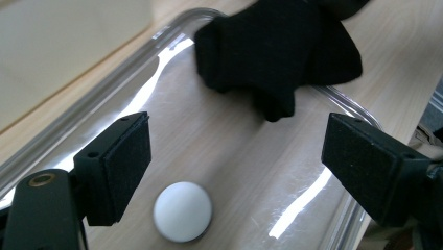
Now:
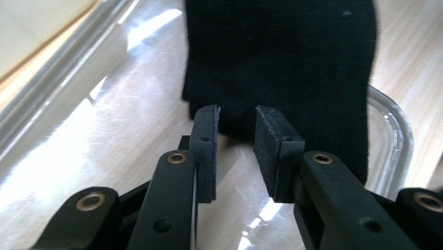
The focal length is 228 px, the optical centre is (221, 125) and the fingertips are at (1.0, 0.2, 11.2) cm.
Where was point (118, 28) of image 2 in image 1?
[156, 53]
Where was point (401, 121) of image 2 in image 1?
[372, 122]
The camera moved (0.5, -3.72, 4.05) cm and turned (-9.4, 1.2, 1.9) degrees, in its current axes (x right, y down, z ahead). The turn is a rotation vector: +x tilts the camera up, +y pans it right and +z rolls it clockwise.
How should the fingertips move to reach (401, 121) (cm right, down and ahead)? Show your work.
In image 1: (372, 122)
Lens distortion: small
Without the rotation = (372, 122) rotated by (9.4, -1.2, -1.9) degrees = (367, 79)
Parallax in y = 79 - 121 = -42 px
Pixels from centre = 79 - 125 = -46 px
Depth = (focal length · move down - pixels from centre · move ahead) / parallax = (228 · (-3.72) - (-46) · 4.05) / (-42) = (-848.16 - (-186.3)) / (-42) = -661.86 / (-42) = 15.8 cm
Right of the camera ≈ 12.7 cm
Down from the camera ≈ -0.3 cm
Offset = (right, down, depth) - fingertips = (12.7, -0.3, 15.8) - (1.0, 0.2, 11.2) = (11.7, -0.5, 4.6) cm
If I closed now, would that point be between the fingertips? no
